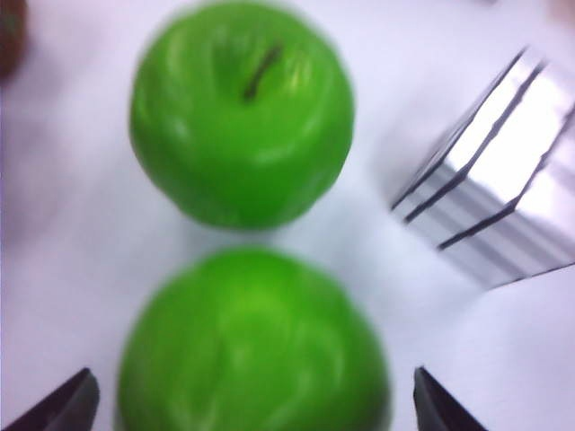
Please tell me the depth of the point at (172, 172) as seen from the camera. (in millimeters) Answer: 127 millimeters.
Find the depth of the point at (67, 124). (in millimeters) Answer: 188 millimeters.
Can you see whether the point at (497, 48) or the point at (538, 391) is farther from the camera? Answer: The point at (497, 48).
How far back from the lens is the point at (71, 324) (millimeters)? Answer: 166 millimeters.
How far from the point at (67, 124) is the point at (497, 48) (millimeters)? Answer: 222 millimeters.
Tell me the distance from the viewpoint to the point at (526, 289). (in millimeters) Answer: 187 millimeters.
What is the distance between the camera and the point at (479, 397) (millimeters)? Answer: 172 millimeters.
